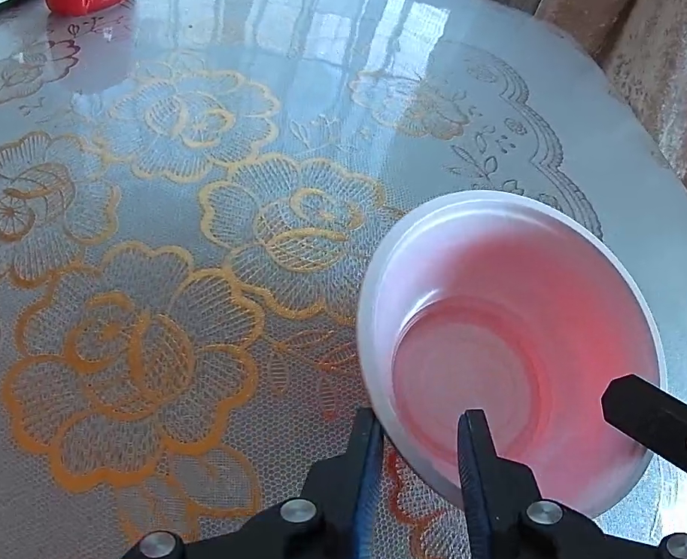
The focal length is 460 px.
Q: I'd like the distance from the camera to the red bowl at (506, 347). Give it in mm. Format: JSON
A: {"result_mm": 185}
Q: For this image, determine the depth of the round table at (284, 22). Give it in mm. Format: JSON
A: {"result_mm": 361}
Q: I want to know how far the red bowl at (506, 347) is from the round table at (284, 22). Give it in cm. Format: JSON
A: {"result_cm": 33.3}
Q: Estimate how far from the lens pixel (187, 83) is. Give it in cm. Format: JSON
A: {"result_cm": 28.3}
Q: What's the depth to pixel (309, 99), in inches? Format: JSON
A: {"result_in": 11.8}
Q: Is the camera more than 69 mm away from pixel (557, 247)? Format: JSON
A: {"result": true}
